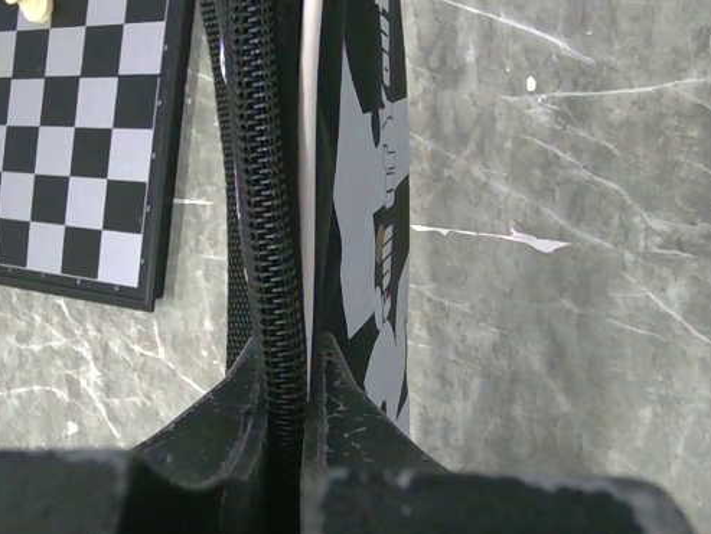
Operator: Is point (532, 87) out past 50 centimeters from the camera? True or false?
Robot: false
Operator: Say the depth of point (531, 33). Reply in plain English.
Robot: It's roughly 34.5 centimeters from the lens.
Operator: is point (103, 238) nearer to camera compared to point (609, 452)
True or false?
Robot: false
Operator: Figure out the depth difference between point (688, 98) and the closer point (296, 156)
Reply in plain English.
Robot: The gap is 21.3 centimeters.
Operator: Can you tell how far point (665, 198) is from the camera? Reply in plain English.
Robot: It's 31.9 centimeters away.
